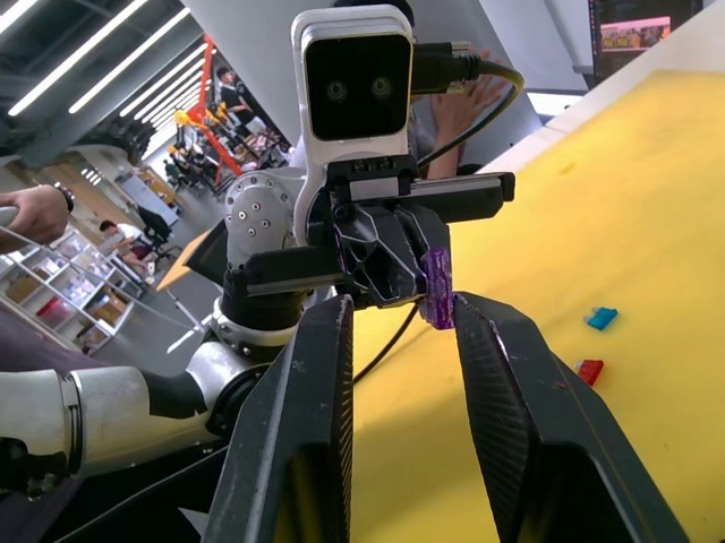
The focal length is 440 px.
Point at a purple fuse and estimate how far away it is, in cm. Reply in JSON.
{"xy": [436, 306], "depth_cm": 10.1}
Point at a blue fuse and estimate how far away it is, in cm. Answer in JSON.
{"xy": [603, 316], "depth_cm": 31.5}
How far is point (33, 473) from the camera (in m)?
0.243
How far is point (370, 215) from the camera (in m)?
0.150
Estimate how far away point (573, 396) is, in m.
0.063
